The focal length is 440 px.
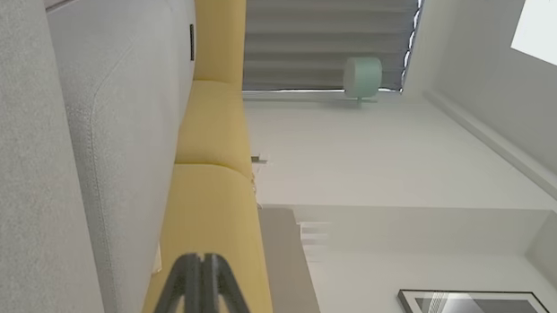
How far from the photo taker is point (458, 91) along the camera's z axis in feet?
12.499

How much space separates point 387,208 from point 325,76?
6.626ft

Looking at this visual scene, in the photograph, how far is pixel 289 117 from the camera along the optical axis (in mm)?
3398

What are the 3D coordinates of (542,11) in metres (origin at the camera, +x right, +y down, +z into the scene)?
(1.519, -0.831, 2.980)

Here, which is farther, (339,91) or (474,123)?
(339,91)

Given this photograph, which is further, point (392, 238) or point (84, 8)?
point (392, 238)

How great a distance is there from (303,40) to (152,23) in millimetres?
2833

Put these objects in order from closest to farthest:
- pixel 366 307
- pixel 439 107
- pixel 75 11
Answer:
pixel 75 11
pixel 366 307
pixel 439 107

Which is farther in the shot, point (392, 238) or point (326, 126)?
point (326, 126)

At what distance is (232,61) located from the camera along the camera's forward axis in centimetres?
294.2

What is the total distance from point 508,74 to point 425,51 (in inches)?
36.66

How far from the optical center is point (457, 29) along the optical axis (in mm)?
3947

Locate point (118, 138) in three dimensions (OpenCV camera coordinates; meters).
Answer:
(-0.245, -0.030, 0.659)

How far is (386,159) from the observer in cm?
282.7

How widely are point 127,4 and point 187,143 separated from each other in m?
0.833

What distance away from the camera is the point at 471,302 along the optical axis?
6.686ft

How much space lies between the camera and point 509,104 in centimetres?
321.1

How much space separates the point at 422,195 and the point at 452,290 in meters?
0.507

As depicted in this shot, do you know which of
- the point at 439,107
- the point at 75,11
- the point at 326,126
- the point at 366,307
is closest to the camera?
the point at 75,11

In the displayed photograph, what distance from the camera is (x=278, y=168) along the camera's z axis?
8.449 feet

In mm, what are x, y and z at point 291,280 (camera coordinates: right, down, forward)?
(50, 470, 1660)

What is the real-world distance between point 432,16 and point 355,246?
7.879 ft

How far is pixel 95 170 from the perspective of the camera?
23.59 inches
